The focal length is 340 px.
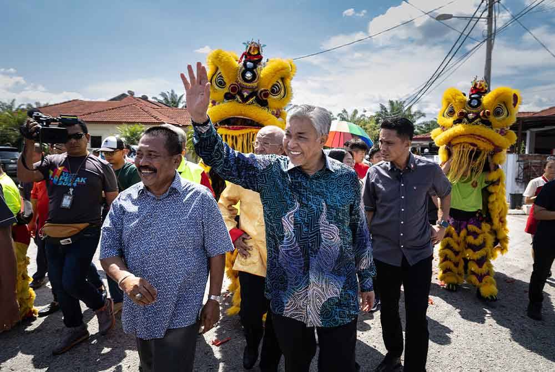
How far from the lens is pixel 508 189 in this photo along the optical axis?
42.5 ft

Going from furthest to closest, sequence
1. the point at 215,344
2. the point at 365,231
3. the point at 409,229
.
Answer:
the point at 215,344, the point at 409,229, the point at 365,231

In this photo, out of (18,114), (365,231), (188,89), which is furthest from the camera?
(18,114)

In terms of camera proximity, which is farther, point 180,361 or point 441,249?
point 441,249

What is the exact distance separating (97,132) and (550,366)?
916 inches

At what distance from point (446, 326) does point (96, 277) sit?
12.1ft

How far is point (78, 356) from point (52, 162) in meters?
1.75

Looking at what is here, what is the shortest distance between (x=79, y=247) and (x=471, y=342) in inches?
149

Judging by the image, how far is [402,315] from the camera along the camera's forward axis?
3951mm

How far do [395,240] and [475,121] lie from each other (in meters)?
2.78

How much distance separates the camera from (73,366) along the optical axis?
288cm

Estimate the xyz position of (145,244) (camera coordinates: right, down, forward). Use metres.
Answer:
(-0.69, 0.30, 1.80)

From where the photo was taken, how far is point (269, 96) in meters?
3.92

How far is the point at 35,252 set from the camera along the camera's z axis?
609 centimetres

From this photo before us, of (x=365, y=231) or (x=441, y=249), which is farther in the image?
(x=441, y=249)

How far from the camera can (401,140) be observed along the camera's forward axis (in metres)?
2.70

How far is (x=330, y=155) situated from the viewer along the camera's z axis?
361 centimetres

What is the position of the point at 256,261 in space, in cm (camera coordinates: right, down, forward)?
(-17, 58, 266)

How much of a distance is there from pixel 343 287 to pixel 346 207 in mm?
429

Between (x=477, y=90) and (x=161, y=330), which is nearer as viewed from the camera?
(x=161, y=330)

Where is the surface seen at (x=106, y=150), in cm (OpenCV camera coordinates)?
(-193, -40, 389)

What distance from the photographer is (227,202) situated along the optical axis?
2.87 m

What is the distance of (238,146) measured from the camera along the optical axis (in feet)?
12.4
